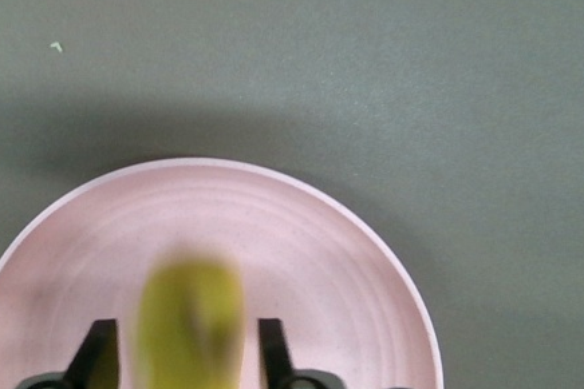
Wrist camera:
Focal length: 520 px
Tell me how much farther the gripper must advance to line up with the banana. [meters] Around 0.04 m forward.
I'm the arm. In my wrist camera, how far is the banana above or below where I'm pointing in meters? That's 0.03 m down, gripper frame.
